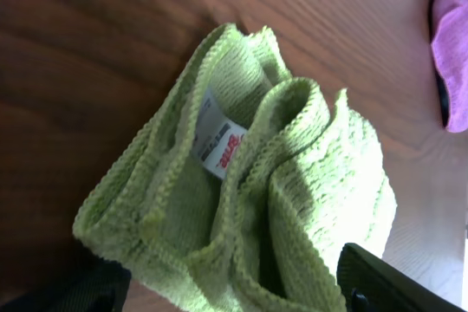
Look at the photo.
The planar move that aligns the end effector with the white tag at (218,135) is 0.1 inches to the left and 1.2 inches up.
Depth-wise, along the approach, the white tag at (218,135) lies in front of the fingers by 1.2 inches.
